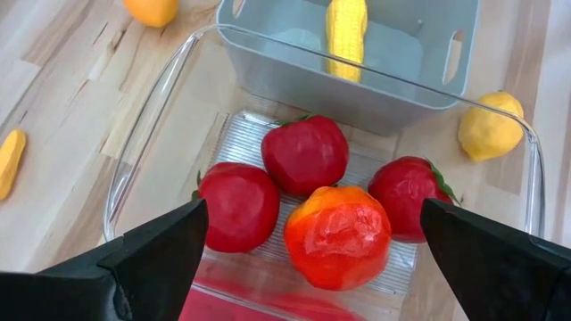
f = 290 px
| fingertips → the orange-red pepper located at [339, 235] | 0.081 m. |
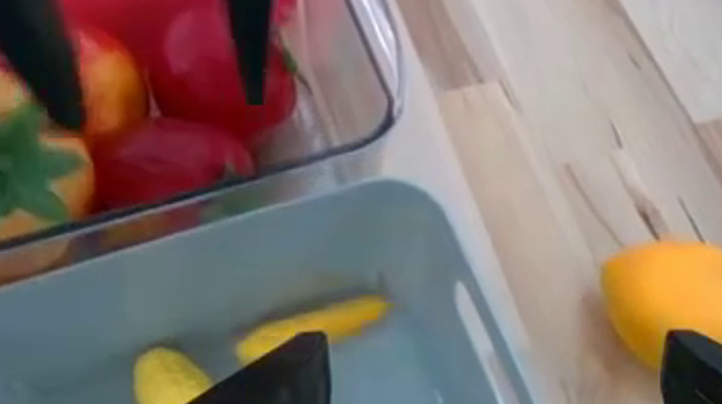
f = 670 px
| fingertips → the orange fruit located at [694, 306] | 0.171 m. |
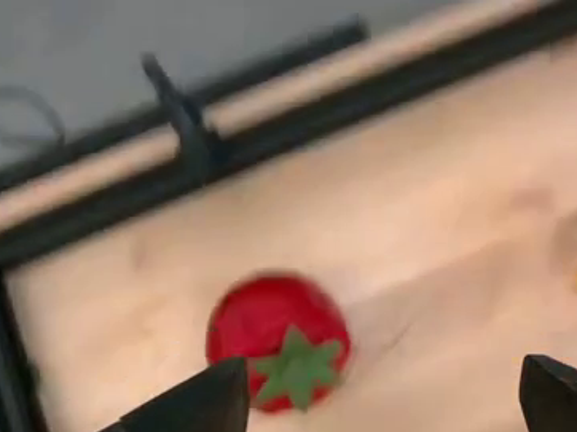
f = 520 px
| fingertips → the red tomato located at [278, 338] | 0.121 m. |
